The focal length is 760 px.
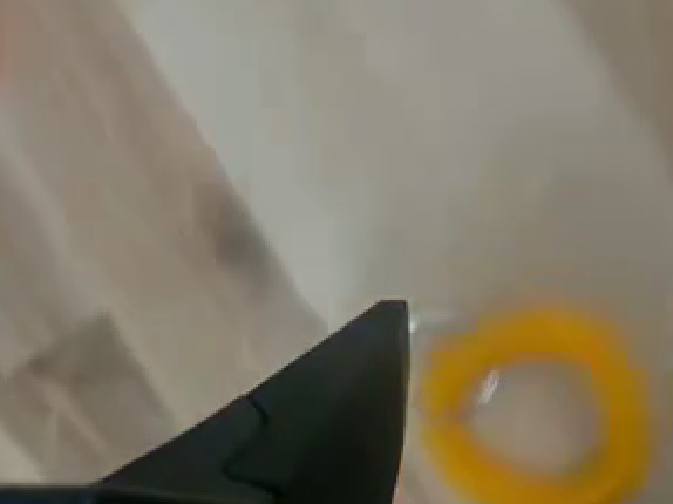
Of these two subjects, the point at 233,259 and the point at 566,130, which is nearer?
the point at 566,130

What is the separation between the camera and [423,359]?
0.18 m

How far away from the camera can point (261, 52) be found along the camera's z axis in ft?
0.59

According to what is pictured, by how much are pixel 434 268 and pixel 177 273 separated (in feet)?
0.20

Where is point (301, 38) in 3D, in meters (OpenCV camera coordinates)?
(-0.008, -0.050, 0.178)

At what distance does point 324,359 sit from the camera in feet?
0.28

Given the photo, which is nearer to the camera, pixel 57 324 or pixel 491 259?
pixel 491 259

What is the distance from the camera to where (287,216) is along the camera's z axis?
183 millimetres

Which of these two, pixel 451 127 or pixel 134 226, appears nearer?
pixel 451 127

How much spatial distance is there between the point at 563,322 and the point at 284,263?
66 mm

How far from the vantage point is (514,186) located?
0.17m

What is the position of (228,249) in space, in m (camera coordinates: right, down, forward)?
(-0.024, -0.001, 0.188)

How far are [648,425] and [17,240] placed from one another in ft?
0.51

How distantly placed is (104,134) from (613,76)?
0.12 meters

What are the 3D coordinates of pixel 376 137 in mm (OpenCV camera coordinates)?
(9, -27, 176)

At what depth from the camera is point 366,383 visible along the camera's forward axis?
8.1 centimetres

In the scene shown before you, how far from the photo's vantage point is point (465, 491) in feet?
0.58

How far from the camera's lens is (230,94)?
0.18 m

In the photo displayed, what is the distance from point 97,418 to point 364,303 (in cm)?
7.2

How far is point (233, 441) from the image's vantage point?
68mm

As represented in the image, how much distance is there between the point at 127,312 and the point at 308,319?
0.04 m
